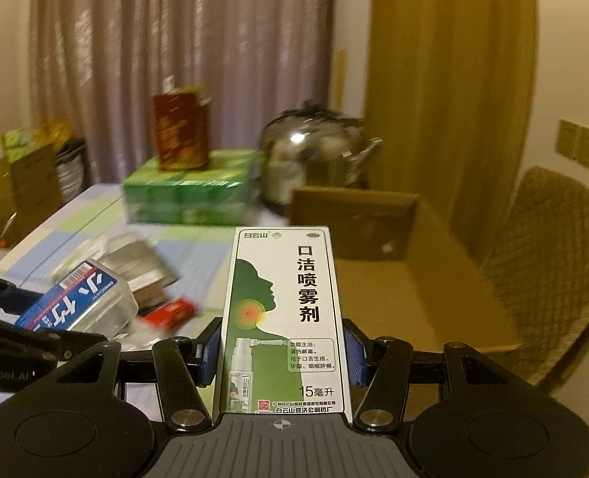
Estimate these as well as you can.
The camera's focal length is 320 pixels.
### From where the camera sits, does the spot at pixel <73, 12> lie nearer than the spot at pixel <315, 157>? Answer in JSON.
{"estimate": false}

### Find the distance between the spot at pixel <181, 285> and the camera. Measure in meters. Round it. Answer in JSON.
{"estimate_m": 0.46}

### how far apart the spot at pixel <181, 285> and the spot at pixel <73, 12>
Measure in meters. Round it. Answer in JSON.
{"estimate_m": 1.82}

